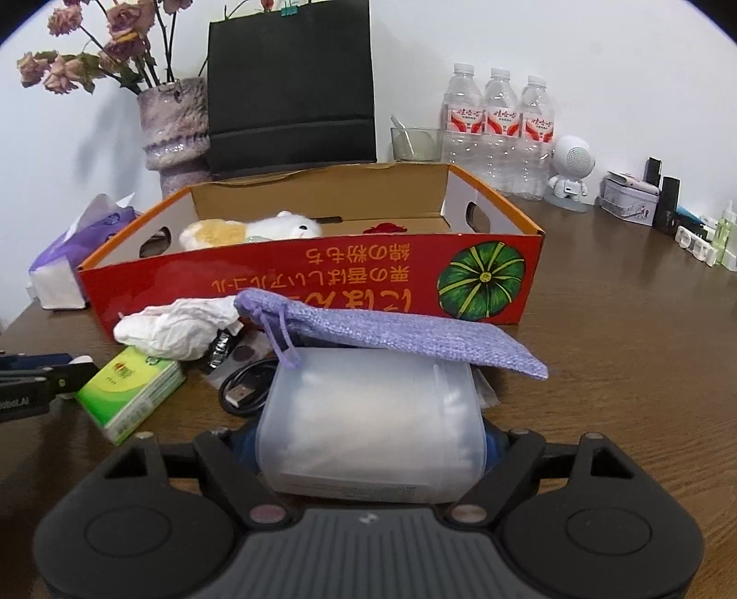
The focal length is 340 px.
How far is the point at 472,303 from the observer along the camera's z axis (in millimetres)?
213

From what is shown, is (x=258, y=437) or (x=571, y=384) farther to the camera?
(x=571, y=384)

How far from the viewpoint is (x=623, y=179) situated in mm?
441

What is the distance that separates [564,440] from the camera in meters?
0.152

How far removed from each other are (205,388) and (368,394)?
121 mm

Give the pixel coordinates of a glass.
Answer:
(415, 143)

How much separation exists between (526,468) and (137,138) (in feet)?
2.634

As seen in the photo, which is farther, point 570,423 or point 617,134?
point 617,134

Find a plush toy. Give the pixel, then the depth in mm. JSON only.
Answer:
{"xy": [249, 230], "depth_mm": 253}

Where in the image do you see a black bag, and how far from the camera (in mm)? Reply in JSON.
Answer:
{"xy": [290, 87], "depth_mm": 380}

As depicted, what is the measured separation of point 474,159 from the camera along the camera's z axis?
0.486 meters

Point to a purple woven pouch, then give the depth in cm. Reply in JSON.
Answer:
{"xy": [392, 334], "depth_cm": 13.7}

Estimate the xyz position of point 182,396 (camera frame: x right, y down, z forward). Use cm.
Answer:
(-11.3, 3.9, 18.3)

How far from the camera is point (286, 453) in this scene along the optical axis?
104 millimetres

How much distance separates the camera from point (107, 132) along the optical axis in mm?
486

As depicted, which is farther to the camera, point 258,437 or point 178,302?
point 178,302

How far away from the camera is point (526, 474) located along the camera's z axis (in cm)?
6.9

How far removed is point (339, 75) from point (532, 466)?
48.5cm

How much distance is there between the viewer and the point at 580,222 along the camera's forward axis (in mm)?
430

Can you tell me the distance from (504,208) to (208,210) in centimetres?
33.8

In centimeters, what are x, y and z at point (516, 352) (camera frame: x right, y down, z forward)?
(6.2, 0.9, 13.7)

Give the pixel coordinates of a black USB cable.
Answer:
[247, 387]

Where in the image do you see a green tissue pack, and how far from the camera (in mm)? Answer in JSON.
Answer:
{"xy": [131, 389], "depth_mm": 159}
